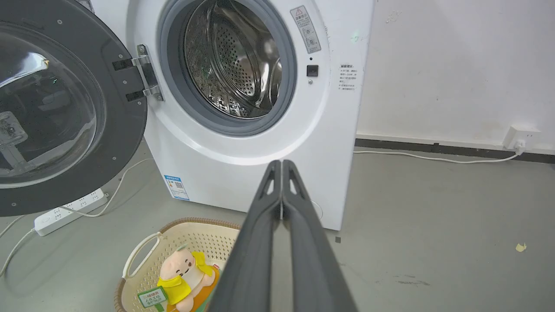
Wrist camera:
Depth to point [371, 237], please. 63.9 cm
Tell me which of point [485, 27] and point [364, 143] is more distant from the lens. point [364, 143]
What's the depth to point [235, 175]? 61.9 cm
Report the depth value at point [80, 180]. 48.9 cm
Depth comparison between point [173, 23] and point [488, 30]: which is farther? point [488, 30]
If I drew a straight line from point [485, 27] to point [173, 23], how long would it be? 95.9 cm
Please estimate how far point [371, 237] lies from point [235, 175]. 45.0 cm
